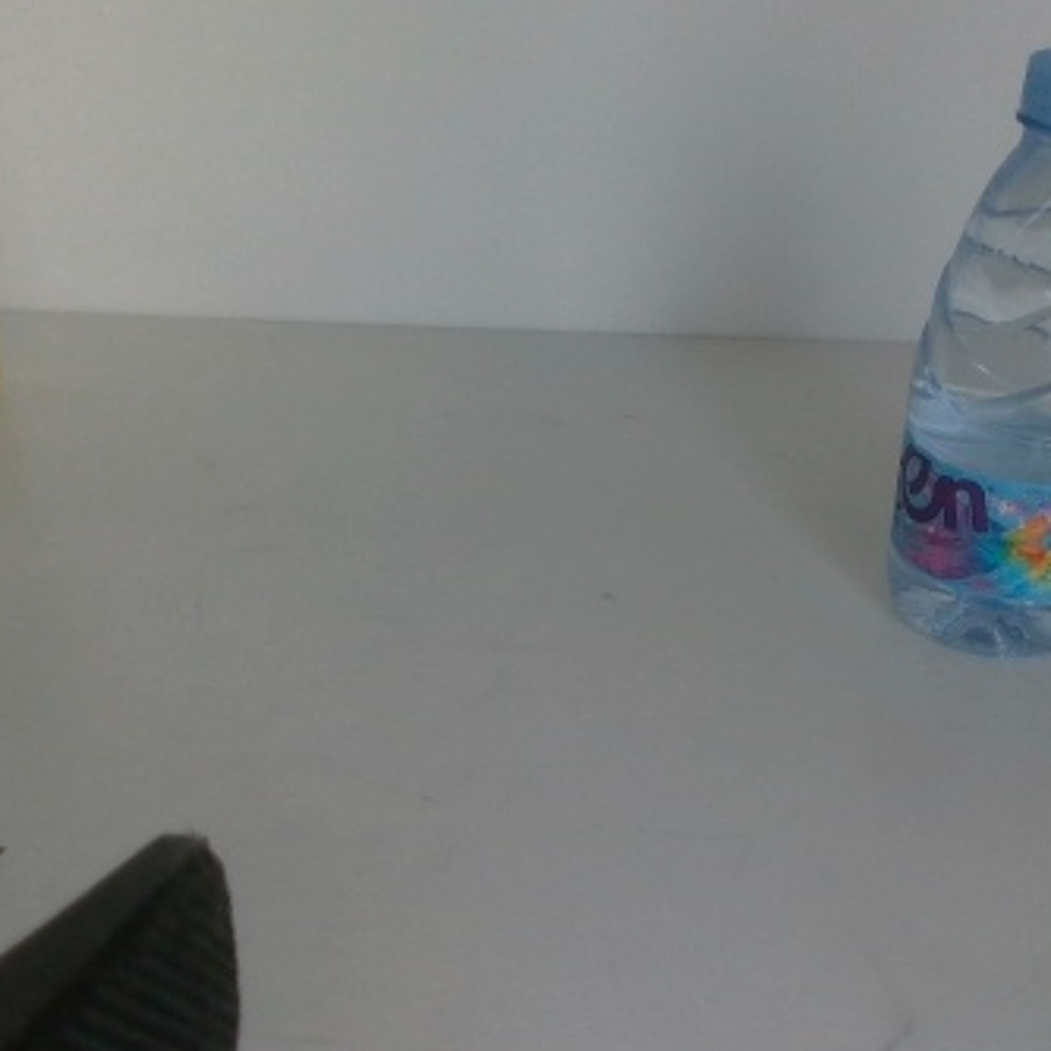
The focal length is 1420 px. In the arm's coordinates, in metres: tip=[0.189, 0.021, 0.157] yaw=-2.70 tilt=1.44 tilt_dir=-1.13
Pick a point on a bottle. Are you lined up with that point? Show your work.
Bottle: at (1043, 347)
Where the gripper would land if lowered vertically: below the image
Gap right in the image ≈ 0.113 m
Gap up in the image ≈ 0.270 m
Image right, in the arm's axes = (cos(yaw), sin(yaw)) = (cos(-2.70), sin(-2.70)) = (-0.904, -0.427)
Image up, in the arm's axes = (-sin(yaw), cos(yaw)) = (0.427, -0.904)
Move = gap right × image right + gap up × image up = 0.113 × (-0.904, -0.427) + 0.270 × (0.427, -0.904) = (0.013, -0.292) m
Target = tip + move = (0.189, 0.021) + (0.013, -0.292) = (0.202, -0.271) m
Length of the move = √(0.013² + (-0.292)²) = 0.292 m
Lined up (within 0.02 m)? 0.292 ≥ 0.02, so no
